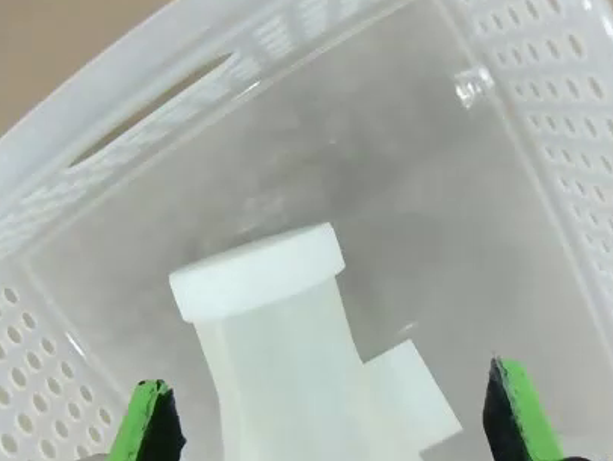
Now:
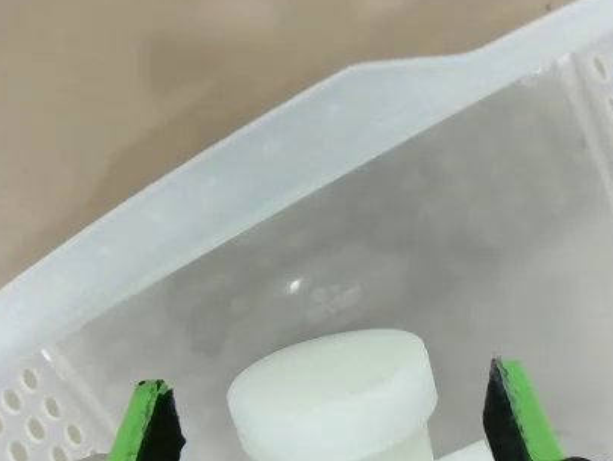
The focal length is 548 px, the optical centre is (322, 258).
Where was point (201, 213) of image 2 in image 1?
[128, 71]
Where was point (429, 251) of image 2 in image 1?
[341, 163]
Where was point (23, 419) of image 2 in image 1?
[3, 325]
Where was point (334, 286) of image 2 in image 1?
[263, 197]
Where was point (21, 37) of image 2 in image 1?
[9, 12]
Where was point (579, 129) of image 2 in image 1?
[461, 53]
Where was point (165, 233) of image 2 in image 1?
[104, 87]
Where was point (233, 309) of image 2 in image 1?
[180, 222]
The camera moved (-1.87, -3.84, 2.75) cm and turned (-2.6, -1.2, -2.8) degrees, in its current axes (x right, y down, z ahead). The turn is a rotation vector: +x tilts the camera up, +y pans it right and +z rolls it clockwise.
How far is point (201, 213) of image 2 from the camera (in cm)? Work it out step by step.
In image 1: (128, 71)
Lens distortion: too large to triangulate
Estimated depth ≈ 7.4 cm
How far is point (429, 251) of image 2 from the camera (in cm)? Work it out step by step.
In image 1: (341, 163)
Lens distortion: small
Corrected for the turn = (341, 163) rotated by (2.6, 1.2, 2.8) degrees = (358, 138)
Shift in y = 138 - 251 = -113 px
Pixels from centre = 138 - 258 = -120 px
Depth = (focal length * move down - pixels from centre * move ahead) / shift = (548 * (-3.84) - (-120) * 2.75) / (-113) = (-2104.32 - (-330)) / (-113) = -1774.32 / (-113) = 15.7 cm
